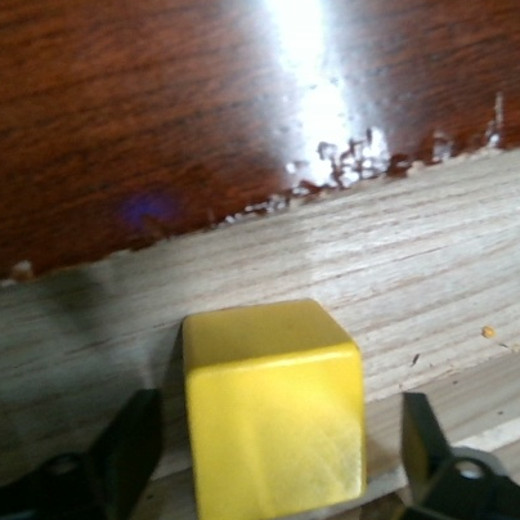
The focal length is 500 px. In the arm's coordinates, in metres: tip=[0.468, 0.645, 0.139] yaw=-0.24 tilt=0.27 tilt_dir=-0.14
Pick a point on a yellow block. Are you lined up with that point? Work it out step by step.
Yellow block: pixel (276, 409)
Spot straight below the gripper: (285, 412)
Offset right in the image ~ -0.007 m
Offset up in the image ~ 0.014 m
Image right, in the arm's axes = (cos(yaw), sin(yaw)) = (cos(-0.24), sin(-0.24)) = (0.971, -0.238)
Image up, in the arm's axes = (-sin(yaw), cos(yaw)) = (0.238, 0.971)
Move = offset right * image right + offset up * image up = -0.007 * (0.971, -0.238) + 0.014 * (0.238, 0.971) = (-0.003, 0.015) m
New position = tip + move = (0.468, 0.645) + (-0.003, 0.015) = (0.465, 0.660) m
Length of the move = sqrt((-0.003)**2 + 0.015**2) = 0.015 m
Lined up (within 0.02 m)? 0.015 < 0.02, so yes
